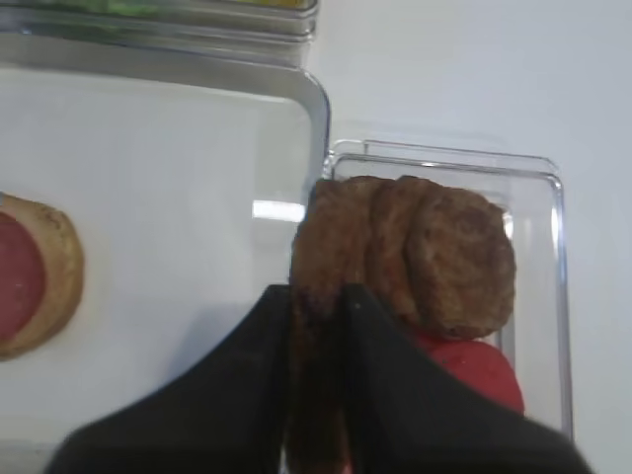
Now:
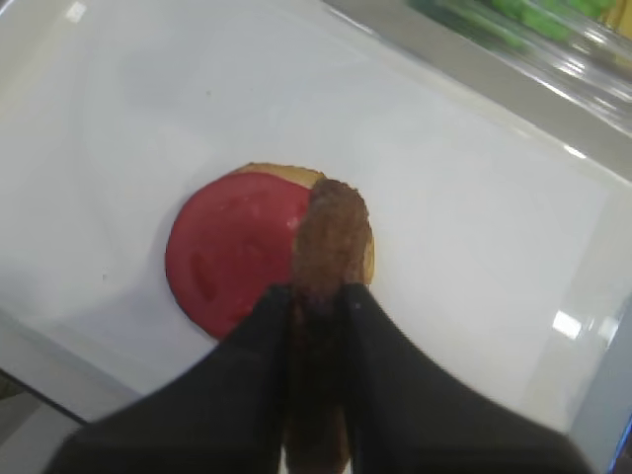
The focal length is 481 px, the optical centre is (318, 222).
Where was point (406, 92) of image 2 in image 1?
[66, 98]
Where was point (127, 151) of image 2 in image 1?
out of view
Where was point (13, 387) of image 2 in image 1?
out of view
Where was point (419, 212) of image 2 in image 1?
[112, 188]
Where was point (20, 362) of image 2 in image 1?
out of view
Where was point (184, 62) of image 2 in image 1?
out of view
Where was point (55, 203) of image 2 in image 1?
out of view
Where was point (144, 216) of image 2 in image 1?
out of view
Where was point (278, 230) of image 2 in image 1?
out of view
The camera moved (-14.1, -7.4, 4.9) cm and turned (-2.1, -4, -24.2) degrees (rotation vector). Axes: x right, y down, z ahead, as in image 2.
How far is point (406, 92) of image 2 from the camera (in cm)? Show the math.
In image 1: (66, 98)
Lens distortion: small
With the camera's turn undone = (66, 98) rotated by (2.1, 4, 24.2) degrees = (178, -1)
Parallax in x = 178 − 406 = -228 px
Pixels from centre = 178 − 318 = -140 px
Depth = (focal length × move right − pixels from centre × move ahead) / parallax = (481 × (-14.1) − (-140) × 4.9) / (-228) = (-6782.1 − (-686)) / (-228) = -6096.1 / (-228) = 26.7 cm
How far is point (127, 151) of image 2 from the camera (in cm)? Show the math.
In image 1: out of view, so can't triangulate
Estimated depth ≈ 25.3 cm
